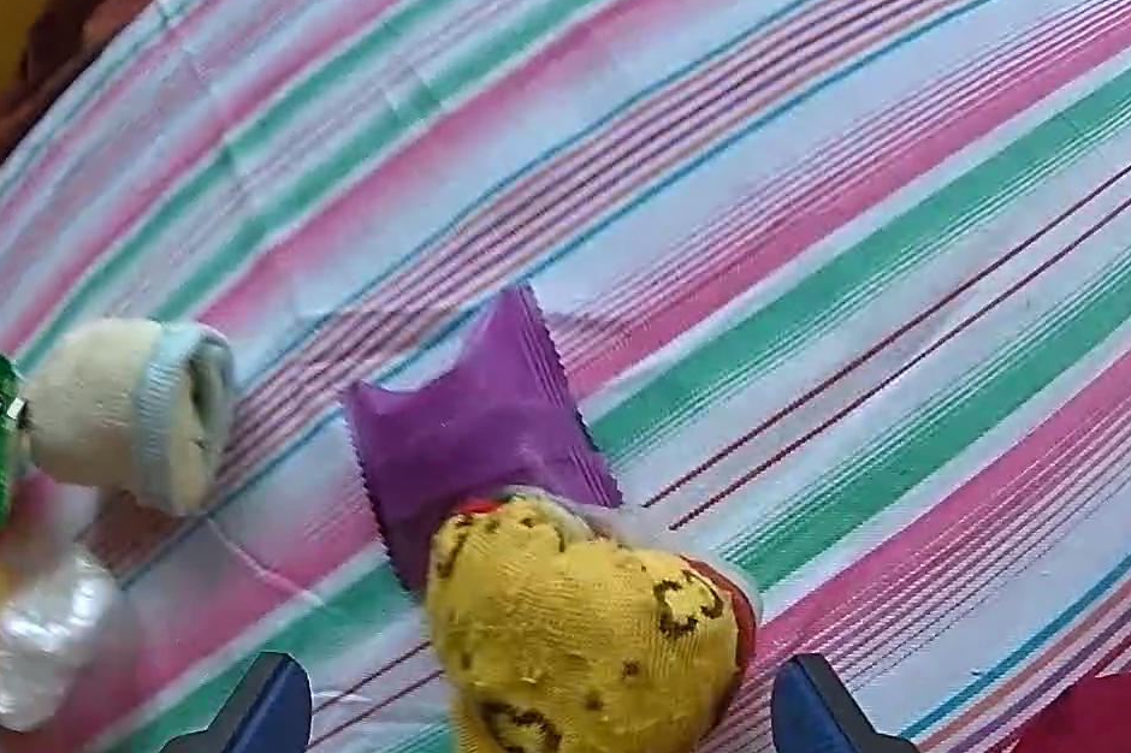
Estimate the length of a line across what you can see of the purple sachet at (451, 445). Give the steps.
True size: about 5.4 cm
Edge pixels: (364, 486), (570, 391)
Apparent size = sqrt((570 - 364)^2 + (486 - 391)^2) = 227 px
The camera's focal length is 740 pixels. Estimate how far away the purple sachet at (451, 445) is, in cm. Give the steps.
Distance from the camera = focal length * true size / apparent size = 740 * 5.4 / 227 = 17.6 cm
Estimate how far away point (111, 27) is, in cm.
33.4
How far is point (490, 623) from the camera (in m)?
0.12
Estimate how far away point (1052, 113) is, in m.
0.16
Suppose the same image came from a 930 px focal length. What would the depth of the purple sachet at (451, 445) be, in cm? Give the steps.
Distance from the camera = focal length * true size / apparent size = 930 * 5.4 / 227 = 22.1 cm
